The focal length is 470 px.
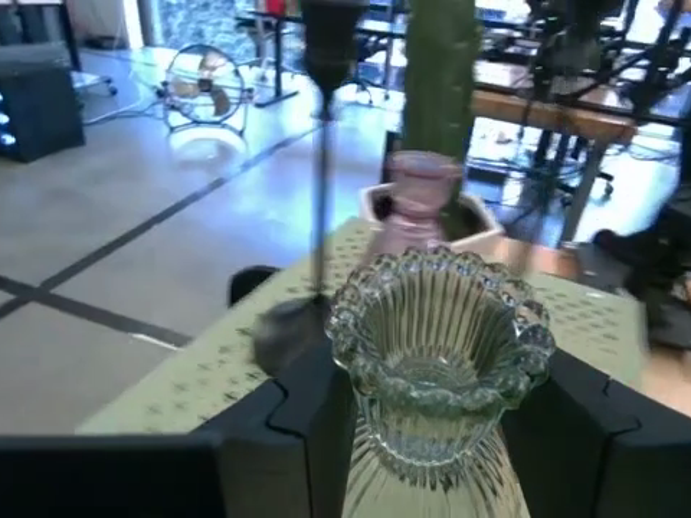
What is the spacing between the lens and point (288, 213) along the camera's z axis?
8.067 feet

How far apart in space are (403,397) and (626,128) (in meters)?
1.736

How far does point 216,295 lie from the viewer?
1.828 metres

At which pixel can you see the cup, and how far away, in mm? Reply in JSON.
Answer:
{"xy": [416, 430], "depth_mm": 85}

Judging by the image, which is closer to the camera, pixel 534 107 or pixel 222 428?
pixel 222 428

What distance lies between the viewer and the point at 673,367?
1.597 feet

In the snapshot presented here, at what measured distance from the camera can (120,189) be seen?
2577mm

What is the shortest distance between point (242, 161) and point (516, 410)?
308.9 cm

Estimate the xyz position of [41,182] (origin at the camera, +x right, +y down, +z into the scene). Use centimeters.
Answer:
(-159.3, -40.4, 257.9)

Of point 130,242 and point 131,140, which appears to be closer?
point 130,242

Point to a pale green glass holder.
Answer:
[441, 359]

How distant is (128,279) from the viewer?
1.882 metres

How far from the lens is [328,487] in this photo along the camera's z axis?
0.239ft

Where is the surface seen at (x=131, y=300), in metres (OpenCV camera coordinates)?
(-0.781, 0.152, 1.777)

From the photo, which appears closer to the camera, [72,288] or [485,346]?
[485,346]

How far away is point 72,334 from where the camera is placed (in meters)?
1.604

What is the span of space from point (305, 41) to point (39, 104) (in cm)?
315.9

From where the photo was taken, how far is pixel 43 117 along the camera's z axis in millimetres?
2771

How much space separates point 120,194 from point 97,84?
161.7cm
